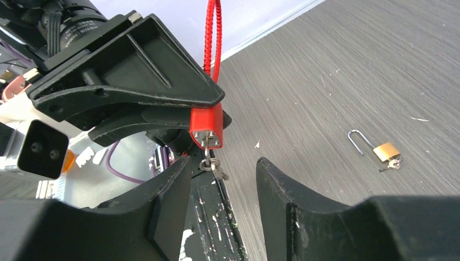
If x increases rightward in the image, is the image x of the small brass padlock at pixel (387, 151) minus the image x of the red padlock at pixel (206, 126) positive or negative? positive
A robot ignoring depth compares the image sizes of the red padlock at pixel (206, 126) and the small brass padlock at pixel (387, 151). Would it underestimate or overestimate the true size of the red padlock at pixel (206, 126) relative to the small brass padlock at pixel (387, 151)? overestimate
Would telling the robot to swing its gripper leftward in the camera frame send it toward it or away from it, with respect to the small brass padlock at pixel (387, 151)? away from it
